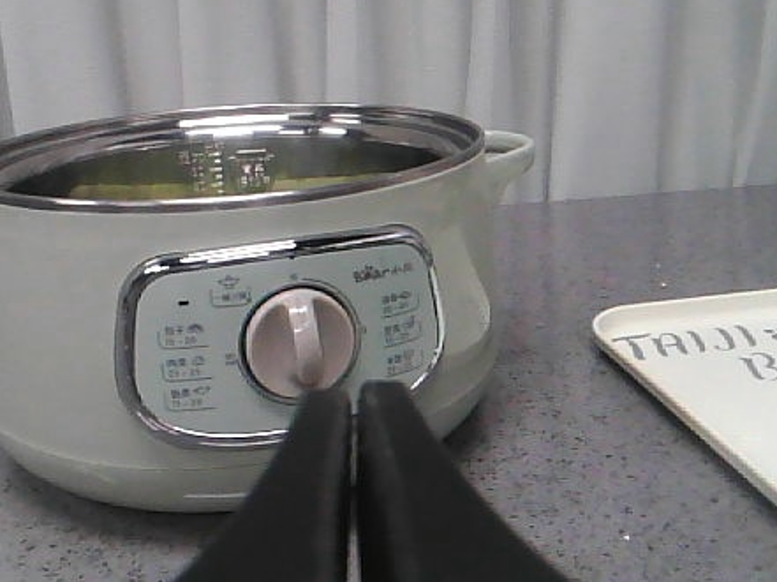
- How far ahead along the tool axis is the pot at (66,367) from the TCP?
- ~6.9 inches
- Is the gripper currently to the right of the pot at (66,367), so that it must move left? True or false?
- True
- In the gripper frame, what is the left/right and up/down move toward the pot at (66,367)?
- Left by 3.8 inches and down by 3.6 inches
